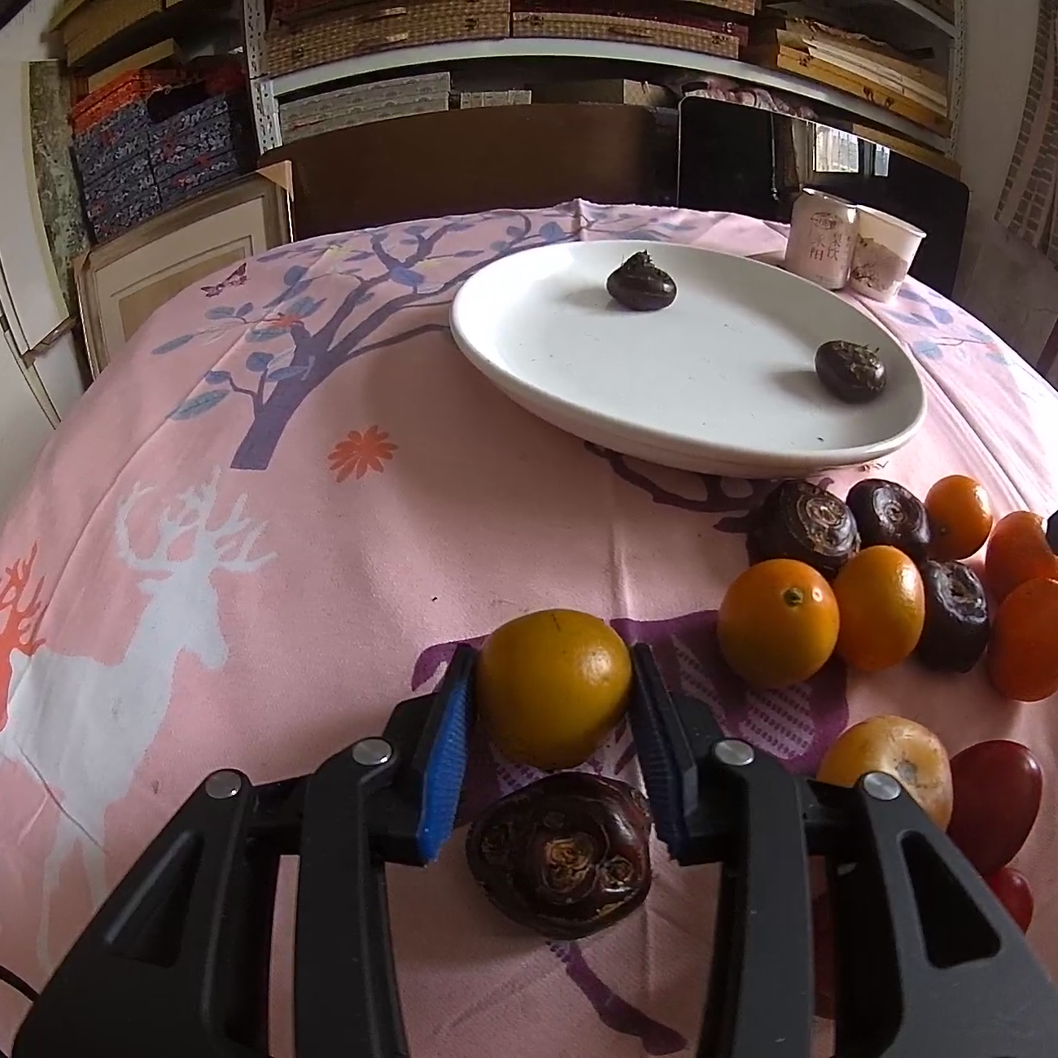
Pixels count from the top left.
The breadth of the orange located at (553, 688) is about 33mm.
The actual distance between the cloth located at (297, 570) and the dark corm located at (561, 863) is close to 135mm.
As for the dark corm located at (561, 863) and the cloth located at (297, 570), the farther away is the cloth.
